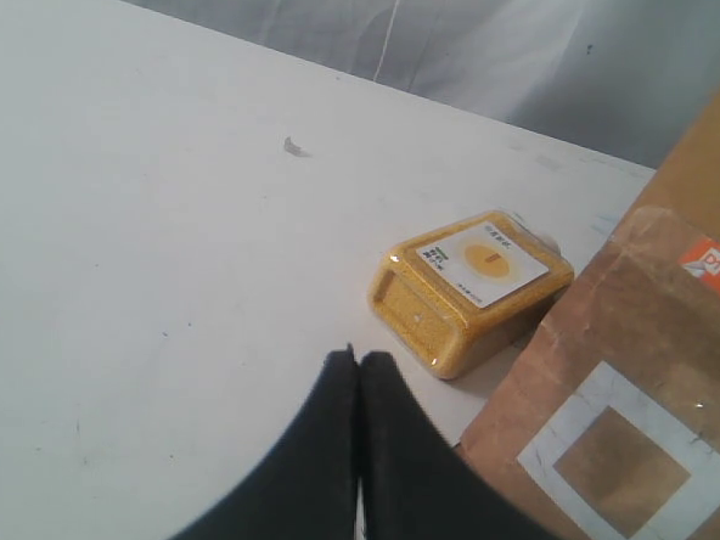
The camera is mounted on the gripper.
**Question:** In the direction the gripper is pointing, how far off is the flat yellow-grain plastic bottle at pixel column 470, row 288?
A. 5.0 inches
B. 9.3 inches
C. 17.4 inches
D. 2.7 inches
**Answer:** B.

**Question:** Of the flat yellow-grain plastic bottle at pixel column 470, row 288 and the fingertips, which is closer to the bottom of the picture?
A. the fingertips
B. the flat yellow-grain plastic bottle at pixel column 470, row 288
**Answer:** A.

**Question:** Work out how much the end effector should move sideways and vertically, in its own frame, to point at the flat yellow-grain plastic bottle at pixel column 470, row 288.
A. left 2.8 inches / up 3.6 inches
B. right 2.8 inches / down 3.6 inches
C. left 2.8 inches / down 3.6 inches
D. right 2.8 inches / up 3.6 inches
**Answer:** B.

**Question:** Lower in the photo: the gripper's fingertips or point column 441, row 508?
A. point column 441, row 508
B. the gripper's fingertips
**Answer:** A.

